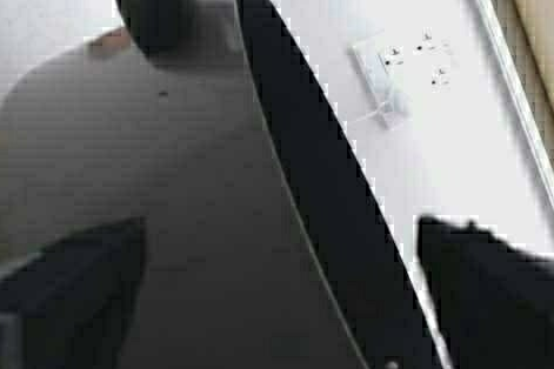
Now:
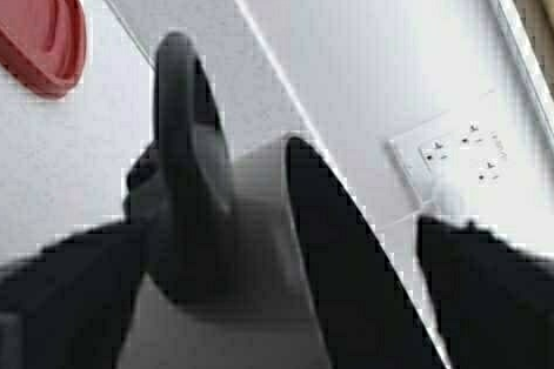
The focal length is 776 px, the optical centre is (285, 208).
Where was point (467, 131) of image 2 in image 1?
[421, 39]
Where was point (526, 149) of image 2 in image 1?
[474, 58]
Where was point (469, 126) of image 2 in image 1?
[424, 34]
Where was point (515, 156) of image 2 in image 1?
[465, 64]
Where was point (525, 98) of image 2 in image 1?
[474, 10]
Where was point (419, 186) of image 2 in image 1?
[379, 92]
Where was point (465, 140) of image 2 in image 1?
[419, 47]
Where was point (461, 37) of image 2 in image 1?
out of view
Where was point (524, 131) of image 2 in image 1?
[472, 41]
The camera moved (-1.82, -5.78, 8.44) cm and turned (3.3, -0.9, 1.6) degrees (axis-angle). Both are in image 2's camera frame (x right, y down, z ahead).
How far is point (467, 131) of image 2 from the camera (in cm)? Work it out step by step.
Same point in image 1: (421, 39)
Lens distortion: small
Without the rotation = (421, 39) rotated by (-3.3, 0.9, -1.6) degrees = (428, 81)
Parallax in y = 81 − 131 = -50 px
Pixels from centre = 81 − 208 = -127 px
Depth = (focal length × move down − pixels from centre × move ahead) ÷ parallax = (776 × (-5.78) − (-127) × 8.44) ÷ (-50) = (-4485.28 − (-1071.88)) ÷ (-50) = -3413.4 ÷ (-50) = 68.3 cm
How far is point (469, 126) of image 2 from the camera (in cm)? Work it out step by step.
Same point in image 1: (424, 34)
Lens distortion: small
Without the rotation = (424, 34) rotated by (-3.3, 0.9, -1.6) degrees = (431, 76)
Parallax in y = 76 − 126 = -50 px
Pixels from centre = 76 − 208 = -132 px
Depth = (focal length × move down − pixels from centre × move ahead) ÷ parallax = (776 × (-5.78) − (-132) × 8.44) ÷ (-50) = (-4485.28 − (-1114.08)) ÷ (-50) = -3371.2 ÷ (-50) = 67.4 cm
